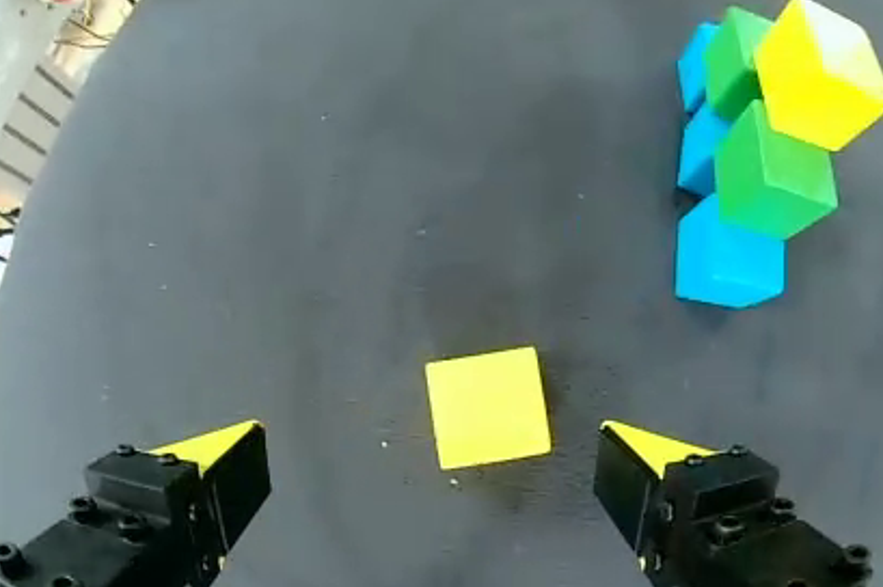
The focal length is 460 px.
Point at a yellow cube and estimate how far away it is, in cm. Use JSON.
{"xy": [488, 413], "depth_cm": 11.5}
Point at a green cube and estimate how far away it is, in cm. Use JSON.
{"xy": [776, 188], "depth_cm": 9.9}
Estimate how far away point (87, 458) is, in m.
0.14
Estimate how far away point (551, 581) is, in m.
0.13
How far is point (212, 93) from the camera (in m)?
0.18
